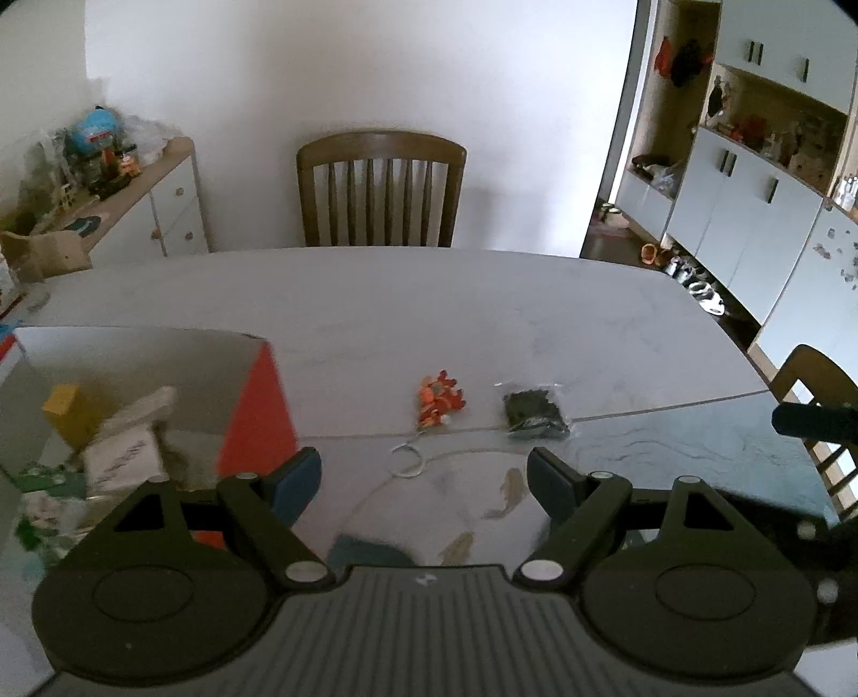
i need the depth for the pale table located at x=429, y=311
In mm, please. 433 mm
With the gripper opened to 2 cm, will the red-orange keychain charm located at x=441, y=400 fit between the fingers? nope
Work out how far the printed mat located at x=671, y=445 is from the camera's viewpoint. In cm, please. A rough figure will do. 32 cm
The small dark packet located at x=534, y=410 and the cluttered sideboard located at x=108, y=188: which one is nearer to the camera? the small dark packet
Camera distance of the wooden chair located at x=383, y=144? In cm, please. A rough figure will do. 94 cm
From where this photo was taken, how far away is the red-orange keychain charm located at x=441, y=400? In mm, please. 332 mm
